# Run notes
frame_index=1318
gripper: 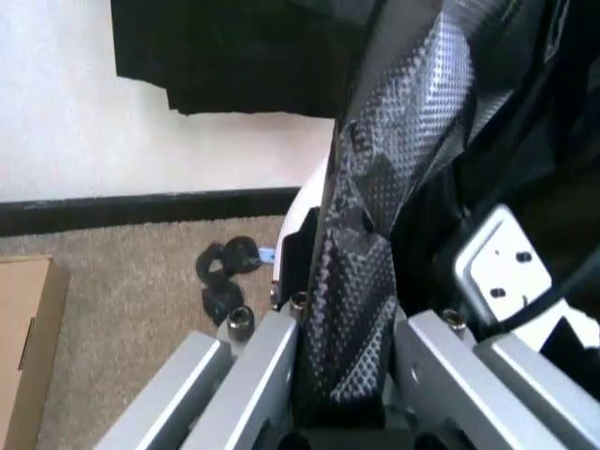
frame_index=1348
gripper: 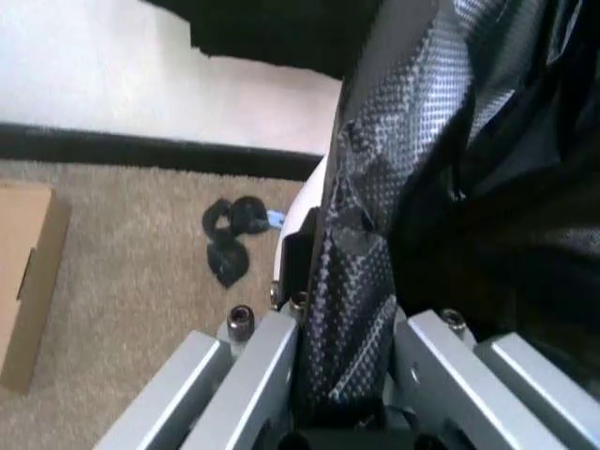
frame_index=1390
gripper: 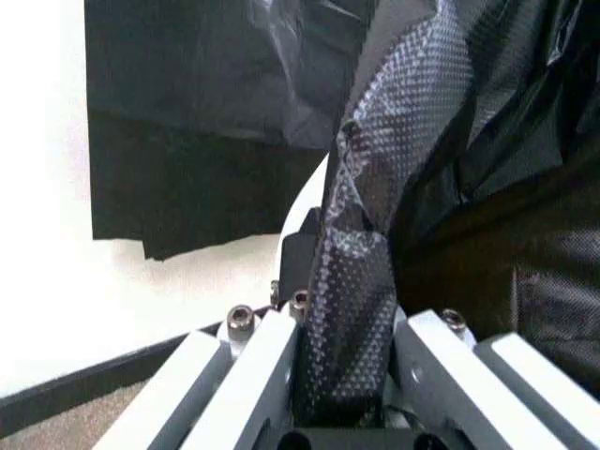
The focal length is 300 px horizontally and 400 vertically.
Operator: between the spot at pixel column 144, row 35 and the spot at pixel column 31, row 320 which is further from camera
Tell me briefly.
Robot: The spot at pixel column 31, row 320 is further.
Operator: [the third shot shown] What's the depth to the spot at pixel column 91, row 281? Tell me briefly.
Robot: Estimated at 40cm.
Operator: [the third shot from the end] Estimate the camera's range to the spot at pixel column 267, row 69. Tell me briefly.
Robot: Close to 36cm.
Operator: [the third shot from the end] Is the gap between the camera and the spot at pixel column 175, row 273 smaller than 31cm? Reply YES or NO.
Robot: NO.
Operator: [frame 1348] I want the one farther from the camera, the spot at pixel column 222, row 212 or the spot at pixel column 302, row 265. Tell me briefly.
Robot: The spot at pixel column 222, row 212 is farther.
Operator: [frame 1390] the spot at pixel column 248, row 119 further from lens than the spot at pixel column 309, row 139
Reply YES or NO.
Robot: NO.
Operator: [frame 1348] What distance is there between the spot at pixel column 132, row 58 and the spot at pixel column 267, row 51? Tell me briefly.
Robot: The distance is about 18cm.
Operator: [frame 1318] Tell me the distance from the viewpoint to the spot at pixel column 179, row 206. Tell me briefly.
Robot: 53cm.
